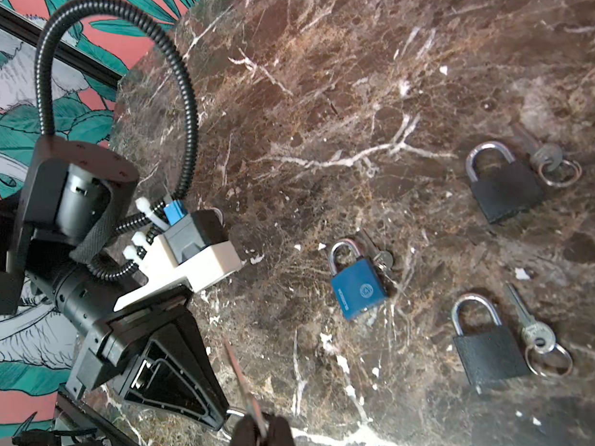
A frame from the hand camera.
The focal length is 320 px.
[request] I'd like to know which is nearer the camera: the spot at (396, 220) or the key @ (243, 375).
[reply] The spot at (396, 220) is nearer the lens.
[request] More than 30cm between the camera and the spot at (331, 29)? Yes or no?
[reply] yes
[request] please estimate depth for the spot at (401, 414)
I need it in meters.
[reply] Maybe 0.235m.
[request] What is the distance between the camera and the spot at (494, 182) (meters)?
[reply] About 0.229m.
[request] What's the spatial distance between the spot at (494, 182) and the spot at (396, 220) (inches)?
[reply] The distance is about 2.7in.
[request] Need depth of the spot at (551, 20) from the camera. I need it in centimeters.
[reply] Close to 24.6cm.
